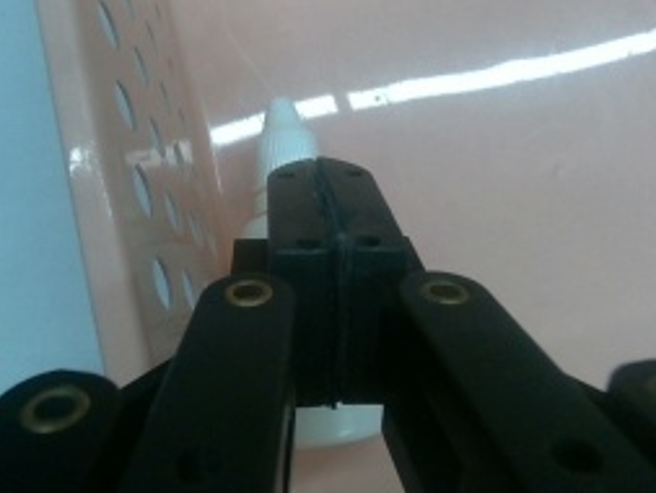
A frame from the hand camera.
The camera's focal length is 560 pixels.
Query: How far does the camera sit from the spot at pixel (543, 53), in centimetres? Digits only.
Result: 16.6
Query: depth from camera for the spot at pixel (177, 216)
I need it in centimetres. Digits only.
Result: 9.9
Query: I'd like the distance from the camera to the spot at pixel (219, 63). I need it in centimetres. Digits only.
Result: 16.2
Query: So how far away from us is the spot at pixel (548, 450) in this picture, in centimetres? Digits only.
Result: 5.5
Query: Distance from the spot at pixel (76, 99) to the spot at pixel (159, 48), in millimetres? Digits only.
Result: 51
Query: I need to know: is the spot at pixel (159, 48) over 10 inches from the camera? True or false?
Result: false
